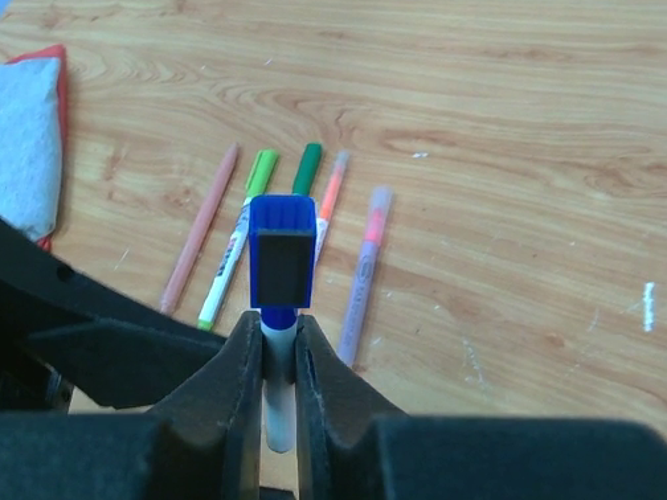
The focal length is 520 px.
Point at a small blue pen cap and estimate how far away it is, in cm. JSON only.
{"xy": [281, 217], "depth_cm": 10.2}
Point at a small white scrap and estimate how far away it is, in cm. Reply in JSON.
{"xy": [649, 299], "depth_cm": 26.0}
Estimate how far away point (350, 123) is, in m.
0.37
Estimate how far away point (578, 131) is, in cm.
30.7
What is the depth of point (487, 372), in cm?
27.5
